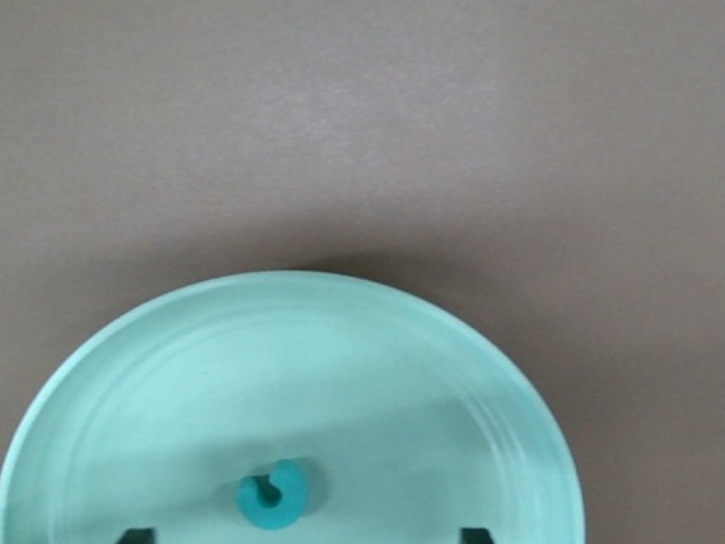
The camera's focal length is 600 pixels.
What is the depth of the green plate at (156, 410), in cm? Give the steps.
Actual size ≈ 18.7 cm
Edge pixels: (0, 479), (577, 479)
Size in pixels = 577 - 0 = 577 px
Distance from the camera = focal length · actual size / size in pixels = 600 · 18.7 / 577 = 19.4 cm
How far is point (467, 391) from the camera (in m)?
0.204
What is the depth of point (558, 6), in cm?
19.4
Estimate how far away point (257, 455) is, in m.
0.215
